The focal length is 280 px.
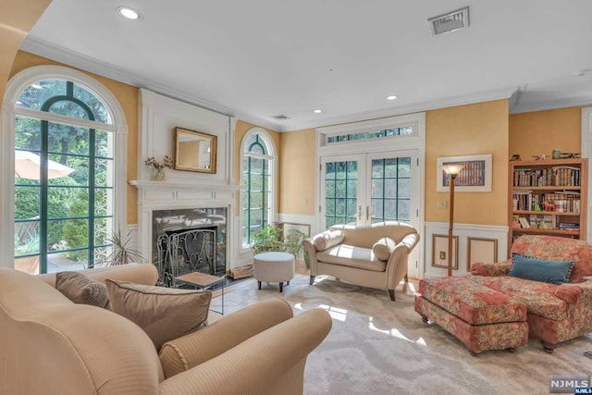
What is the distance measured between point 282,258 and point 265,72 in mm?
2271

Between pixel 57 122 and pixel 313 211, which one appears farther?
pixel 313 211

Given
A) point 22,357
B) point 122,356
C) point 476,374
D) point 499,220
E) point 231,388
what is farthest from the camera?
point 499,220

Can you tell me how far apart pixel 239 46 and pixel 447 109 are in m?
3.04

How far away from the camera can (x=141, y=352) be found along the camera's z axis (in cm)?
74

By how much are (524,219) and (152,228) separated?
193 inches

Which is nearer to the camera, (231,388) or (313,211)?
(231,388)

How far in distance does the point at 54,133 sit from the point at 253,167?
9.59 feet

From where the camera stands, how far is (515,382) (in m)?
1.94

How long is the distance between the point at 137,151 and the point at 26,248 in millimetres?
1412

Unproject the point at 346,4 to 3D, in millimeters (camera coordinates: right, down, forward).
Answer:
(354, -1357, 1999)

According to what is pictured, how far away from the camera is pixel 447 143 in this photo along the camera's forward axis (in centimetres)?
404

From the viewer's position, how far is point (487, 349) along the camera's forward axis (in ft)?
7.38

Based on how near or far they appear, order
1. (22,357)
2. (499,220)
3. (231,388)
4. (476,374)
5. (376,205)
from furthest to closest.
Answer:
1. (376,205)
2. (499,220)
3. (476,374)
4. (22,357)
5. (231,388)

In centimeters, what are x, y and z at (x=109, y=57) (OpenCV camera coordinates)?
(-186, -140, 285)

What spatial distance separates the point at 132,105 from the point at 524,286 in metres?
4.51

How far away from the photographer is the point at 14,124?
8.20 ft

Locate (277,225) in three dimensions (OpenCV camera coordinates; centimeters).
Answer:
(-35, 54, 550)

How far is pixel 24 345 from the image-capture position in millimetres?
1017

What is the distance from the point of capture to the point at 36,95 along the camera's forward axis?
268 centimetres

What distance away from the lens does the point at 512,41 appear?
2.45 metres

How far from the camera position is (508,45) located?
2527 millimetres

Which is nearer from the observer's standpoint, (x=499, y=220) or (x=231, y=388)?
(x=231, y=388)
